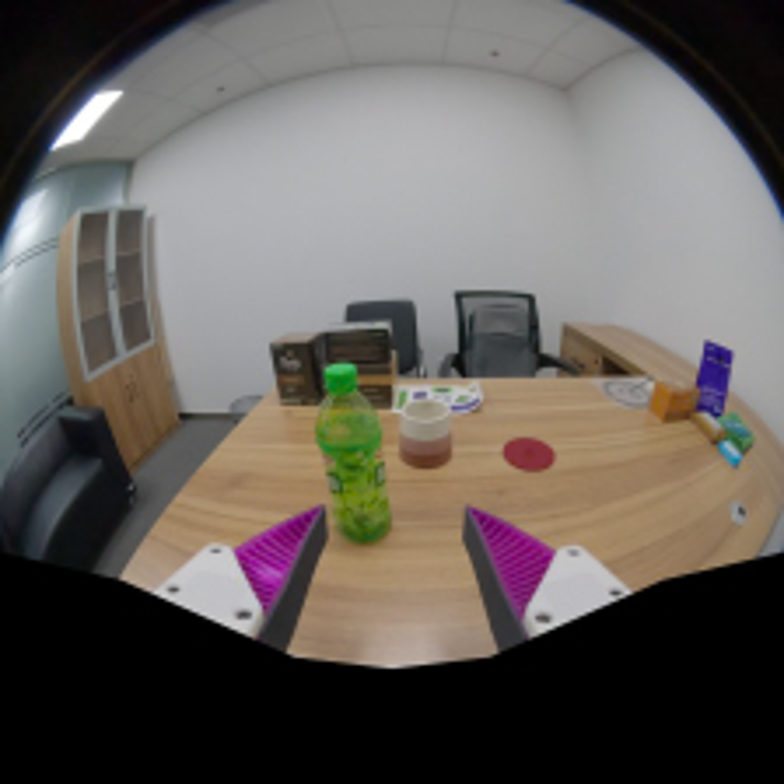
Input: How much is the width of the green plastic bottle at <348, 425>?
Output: Looks like 5.3 cm.
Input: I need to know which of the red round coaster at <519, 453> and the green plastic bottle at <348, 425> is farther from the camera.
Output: The red round coaster is further.
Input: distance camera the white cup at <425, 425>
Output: 42.0 cm.
